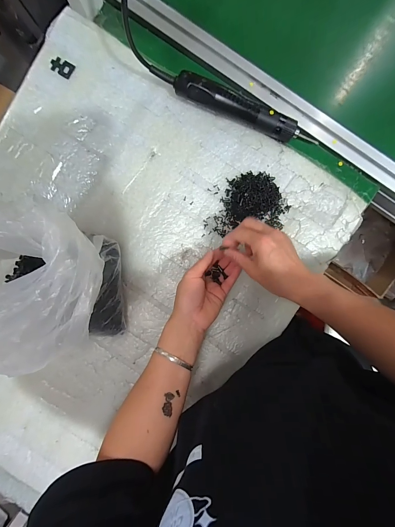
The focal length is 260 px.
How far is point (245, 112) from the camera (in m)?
0.387
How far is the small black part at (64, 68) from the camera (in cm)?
43.6
